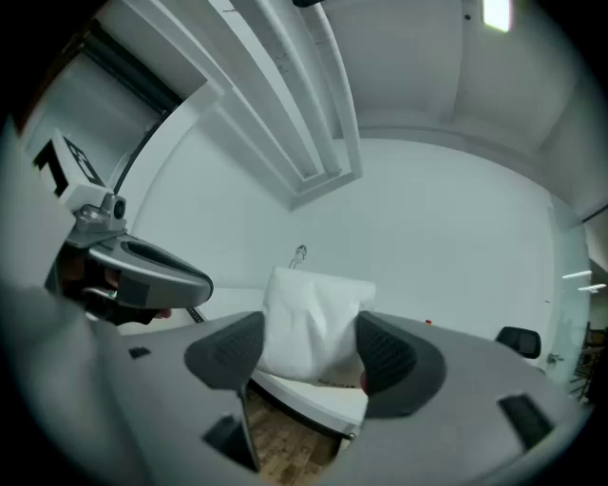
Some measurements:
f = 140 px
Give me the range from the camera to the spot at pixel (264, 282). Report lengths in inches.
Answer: about 44.8 in
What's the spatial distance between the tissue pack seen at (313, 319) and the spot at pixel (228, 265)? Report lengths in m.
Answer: about 0.903 m
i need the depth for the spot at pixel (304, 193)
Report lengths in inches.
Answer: about 49.0 in
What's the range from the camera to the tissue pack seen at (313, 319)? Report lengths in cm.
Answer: about 9.1 cm
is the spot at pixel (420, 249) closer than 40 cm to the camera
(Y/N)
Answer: N
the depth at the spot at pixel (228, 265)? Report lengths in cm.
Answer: about 83.8 cm
